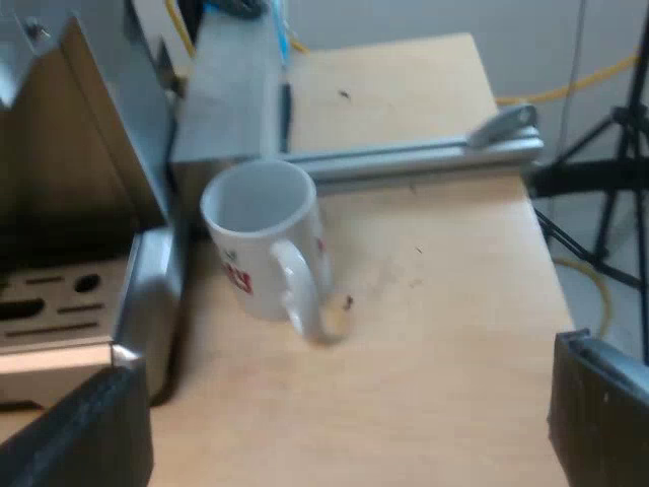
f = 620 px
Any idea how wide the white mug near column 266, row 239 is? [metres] About 0.077 metres.
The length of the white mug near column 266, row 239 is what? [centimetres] About 12.3 centimetres.
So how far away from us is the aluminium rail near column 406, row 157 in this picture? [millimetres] About 557 millimetres.
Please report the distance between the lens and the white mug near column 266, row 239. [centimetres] About 41.6 centimetres.
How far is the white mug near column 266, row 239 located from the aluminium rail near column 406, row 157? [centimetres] About 19.5 centimetres.
